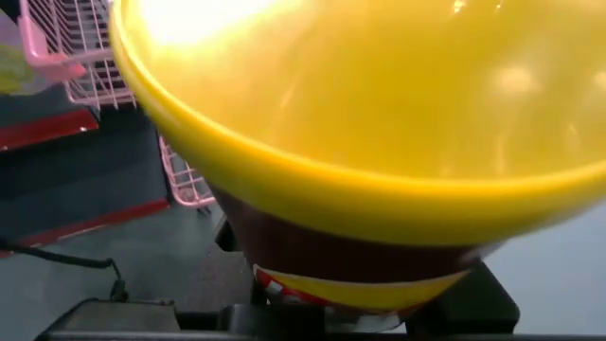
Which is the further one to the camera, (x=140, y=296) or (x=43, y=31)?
(x=140, y=296)

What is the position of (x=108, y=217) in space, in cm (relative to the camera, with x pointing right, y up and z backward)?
(-57.5, -13.5, -92.1)

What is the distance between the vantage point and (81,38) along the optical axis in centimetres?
49.4

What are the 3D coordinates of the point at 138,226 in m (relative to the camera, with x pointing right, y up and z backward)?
(-0.536, -0.181, -1.020)

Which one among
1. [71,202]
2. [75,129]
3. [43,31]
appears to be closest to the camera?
[43,31]

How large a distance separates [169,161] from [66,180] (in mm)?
297

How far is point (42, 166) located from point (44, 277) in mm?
330

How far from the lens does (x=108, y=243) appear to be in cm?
99.6

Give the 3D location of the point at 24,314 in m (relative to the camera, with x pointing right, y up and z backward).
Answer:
(-0.799, -0.408, -0.898)

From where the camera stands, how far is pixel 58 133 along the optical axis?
0.592 m

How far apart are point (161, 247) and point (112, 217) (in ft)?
0.578

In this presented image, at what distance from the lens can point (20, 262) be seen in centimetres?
92.5

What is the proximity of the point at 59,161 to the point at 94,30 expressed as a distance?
60.4 cm

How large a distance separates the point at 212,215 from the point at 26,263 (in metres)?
0.548

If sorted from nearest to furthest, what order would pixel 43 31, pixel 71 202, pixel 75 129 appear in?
pixel 43 31 < pixel 75 129 < pixel 71 202

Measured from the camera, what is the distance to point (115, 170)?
945 millimetres

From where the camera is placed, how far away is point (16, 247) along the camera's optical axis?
0.871 meters

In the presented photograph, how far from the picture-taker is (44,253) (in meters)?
0.902

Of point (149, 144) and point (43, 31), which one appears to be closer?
point (43, 31)

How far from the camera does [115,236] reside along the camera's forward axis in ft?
3.295

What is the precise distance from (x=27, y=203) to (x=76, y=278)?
0.260 metres

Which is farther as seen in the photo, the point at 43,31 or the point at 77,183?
the point at 77,183

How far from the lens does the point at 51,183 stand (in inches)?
36.08
